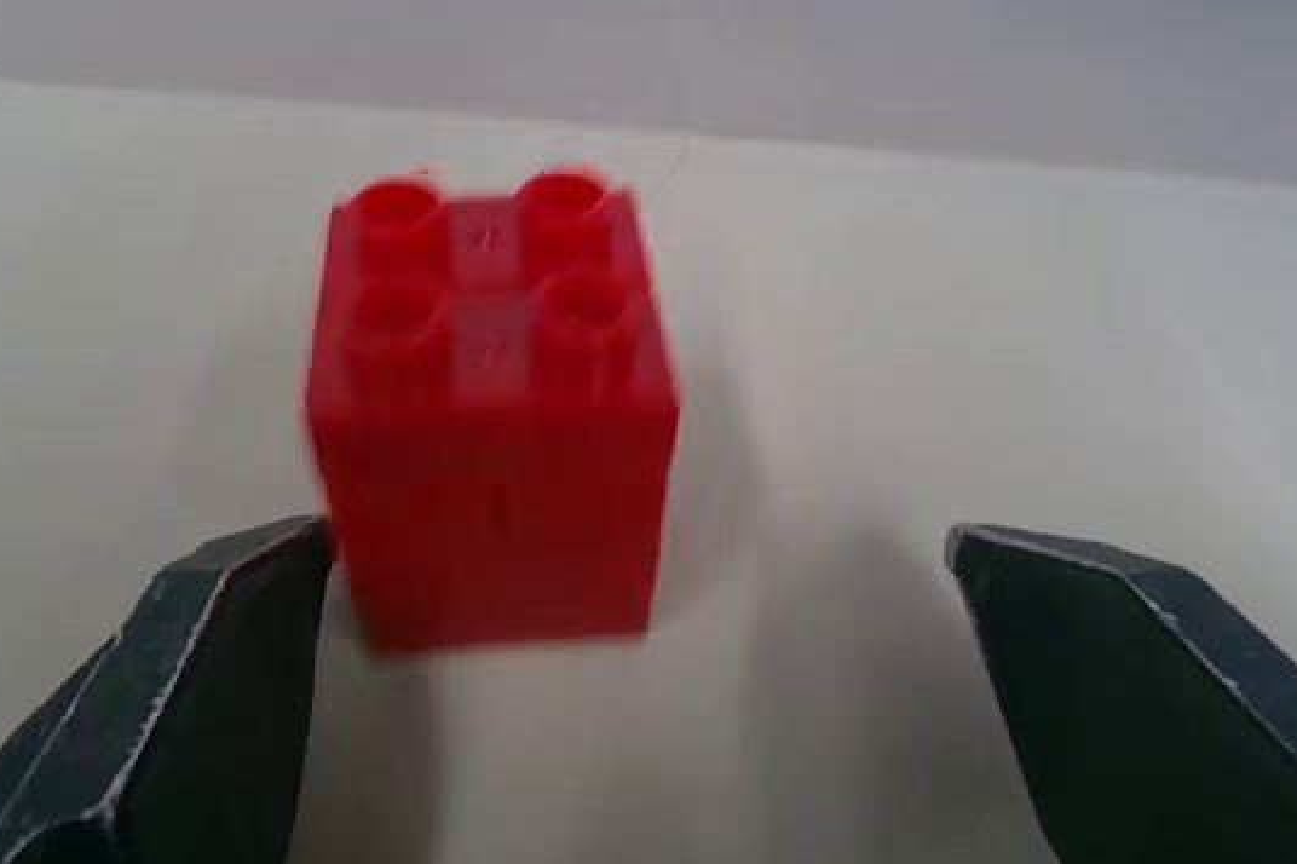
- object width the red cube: 3.1 centimetres
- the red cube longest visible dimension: 4.8 centimetres
